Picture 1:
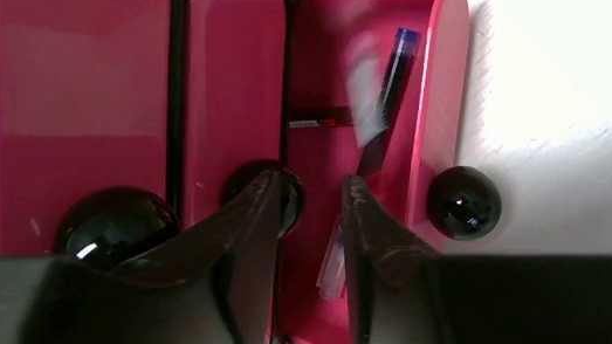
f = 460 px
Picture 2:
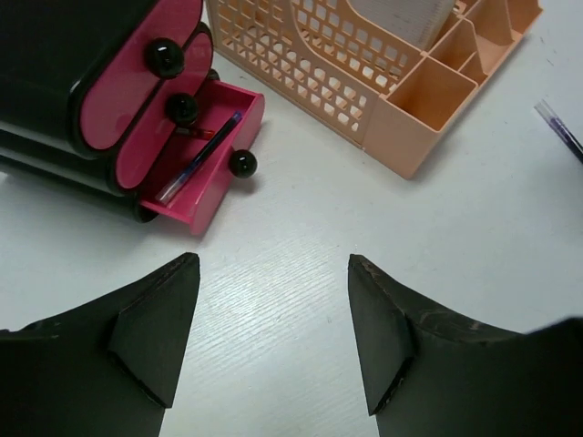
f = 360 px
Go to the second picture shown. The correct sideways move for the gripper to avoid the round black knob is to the right.
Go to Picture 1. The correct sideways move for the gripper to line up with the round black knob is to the right.
